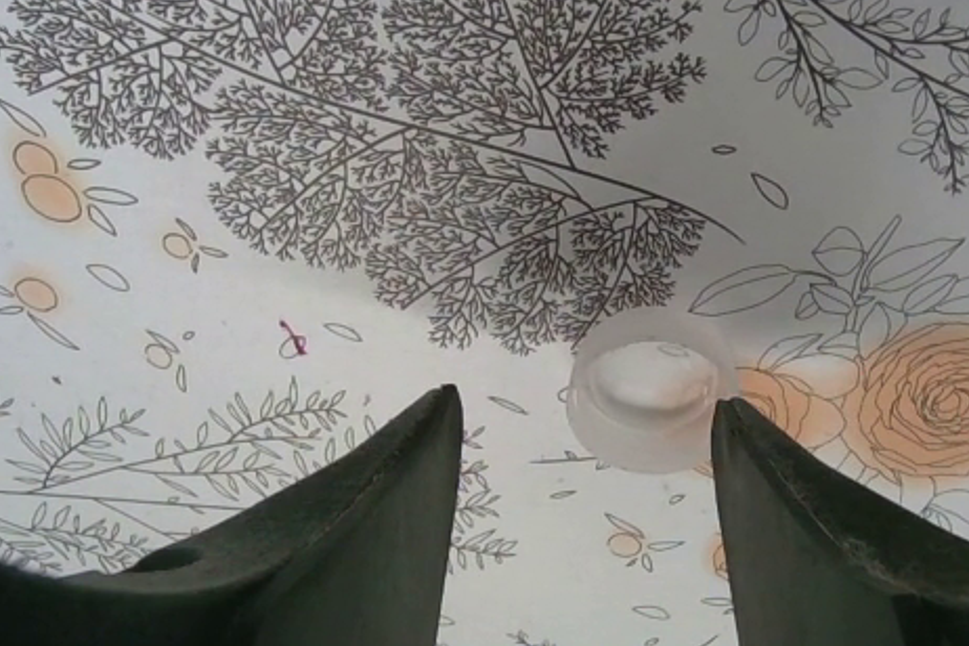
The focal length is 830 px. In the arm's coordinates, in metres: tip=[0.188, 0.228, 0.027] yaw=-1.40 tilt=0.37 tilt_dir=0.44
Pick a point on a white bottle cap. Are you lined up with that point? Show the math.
White bottle cap: at (655, 370)
Going straight down, the gripper lands at: (597, 354)
Error right in the picture ~ 0.012 m
Error up in the picture ~ -0.003 m
Picture right, in the arm's axes = (cos(yaw), sin(yaw)) = (cos(-1.40), sin(-1.40)) = (0.170, -0.985)
Picture up, in the arm's axes = (-sin(yaw), cos(yaw)) = (0.985, 0.170)
Move = error right * picture right + error up * picture up = 0.012 * (0.170, -0.985) + (-0.003) * (0.985, 0.170) = (-0.001, -0.012) m
New position = tip + move = (0.188, 0.228) + (-0.001, -0.012) = (0.187, 0.216) m
Distance to move = sqrt((-0.001)**2 + (-0.012)**2) = 0.012 m
Lined up (within 0.02 m)? 0.012 < 0.02, so yes
